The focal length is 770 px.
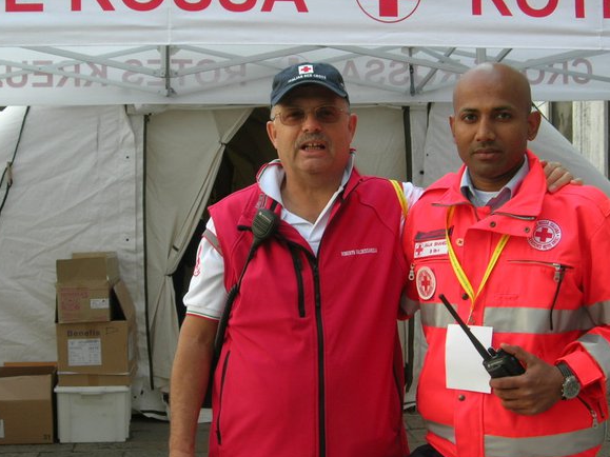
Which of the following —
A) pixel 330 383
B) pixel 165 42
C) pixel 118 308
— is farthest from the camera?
pixel 118 308

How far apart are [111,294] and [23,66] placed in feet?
5.17

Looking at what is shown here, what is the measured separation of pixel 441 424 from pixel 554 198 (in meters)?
0.60

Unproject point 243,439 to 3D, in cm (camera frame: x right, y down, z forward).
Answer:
(-16, 54, 200)

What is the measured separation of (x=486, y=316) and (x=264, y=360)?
0.58 meters

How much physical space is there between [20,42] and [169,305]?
2.99 meters

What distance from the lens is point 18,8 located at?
2841 mm

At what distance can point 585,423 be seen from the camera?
1.72 metres

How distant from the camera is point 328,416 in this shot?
1.95m

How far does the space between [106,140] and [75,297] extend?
1155mm

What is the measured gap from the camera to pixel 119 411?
17.0 ft

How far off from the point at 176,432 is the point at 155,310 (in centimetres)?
355

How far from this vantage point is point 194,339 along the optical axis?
2.13m

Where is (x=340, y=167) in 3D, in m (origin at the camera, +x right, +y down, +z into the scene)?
(0.10, -0.17, 2.11)

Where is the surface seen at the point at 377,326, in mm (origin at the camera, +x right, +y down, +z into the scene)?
(187, 254, 1993)

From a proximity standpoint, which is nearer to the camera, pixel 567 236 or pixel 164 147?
pixel 567 236

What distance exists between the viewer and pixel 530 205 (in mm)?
1733

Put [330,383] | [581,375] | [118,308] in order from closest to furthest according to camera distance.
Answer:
[581,375] < [330,383] < [118,308]

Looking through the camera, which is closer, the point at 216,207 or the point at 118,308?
the point at 216,207

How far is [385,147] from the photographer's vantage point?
5.64 meters

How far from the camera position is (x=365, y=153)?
5.64 metres

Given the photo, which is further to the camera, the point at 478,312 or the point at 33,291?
the point at 33,291

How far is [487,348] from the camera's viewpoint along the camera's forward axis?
1.71 meters
